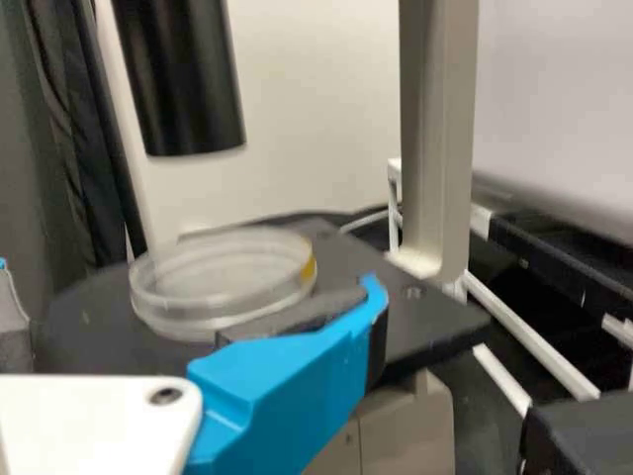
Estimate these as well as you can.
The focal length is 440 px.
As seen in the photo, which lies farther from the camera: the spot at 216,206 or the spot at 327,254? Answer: I'd go with the spot at 216,206.
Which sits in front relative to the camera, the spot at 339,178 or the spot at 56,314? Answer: The spot at 56,314 is closer to the camera.
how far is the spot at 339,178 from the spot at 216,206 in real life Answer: roughly 300 mm
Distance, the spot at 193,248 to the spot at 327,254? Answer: Straight line: 89 mm.
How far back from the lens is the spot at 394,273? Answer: Somewhere near 257 mm.
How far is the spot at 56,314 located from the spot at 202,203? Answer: Looks like 801 mm.
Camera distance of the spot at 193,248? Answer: Its depth is about 248 mm.
